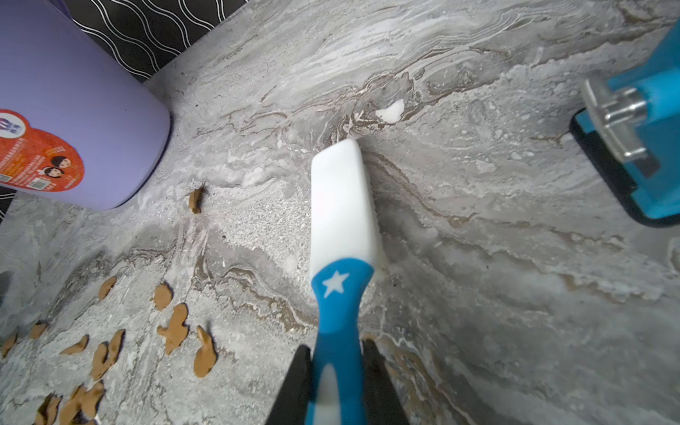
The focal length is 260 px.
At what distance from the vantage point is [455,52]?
0.620ft

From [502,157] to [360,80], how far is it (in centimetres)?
12.8

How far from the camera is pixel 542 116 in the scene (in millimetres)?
148

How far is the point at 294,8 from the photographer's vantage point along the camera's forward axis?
0.32 meters

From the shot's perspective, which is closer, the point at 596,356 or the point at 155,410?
the point at 596,356

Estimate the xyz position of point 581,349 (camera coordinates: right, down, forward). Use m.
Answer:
(0.099, 0.052, 0.110)

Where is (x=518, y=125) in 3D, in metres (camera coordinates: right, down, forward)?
(0.103, -0.047, 0.152)

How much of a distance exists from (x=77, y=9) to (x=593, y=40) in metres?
0.65

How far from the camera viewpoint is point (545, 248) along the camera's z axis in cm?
12.7

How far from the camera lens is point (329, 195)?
150mm

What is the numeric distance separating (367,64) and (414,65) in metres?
0.04

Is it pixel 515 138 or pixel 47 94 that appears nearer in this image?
pixel 515 138

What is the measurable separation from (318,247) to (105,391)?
246mm

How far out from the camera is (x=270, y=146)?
24.2cm

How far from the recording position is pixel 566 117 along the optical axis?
143 mm

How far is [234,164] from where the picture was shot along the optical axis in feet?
0.84

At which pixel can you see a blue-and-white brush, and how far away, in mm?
[342,207], 140 mm

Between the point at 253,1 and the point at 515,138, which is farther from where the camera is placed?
the point at 253,1
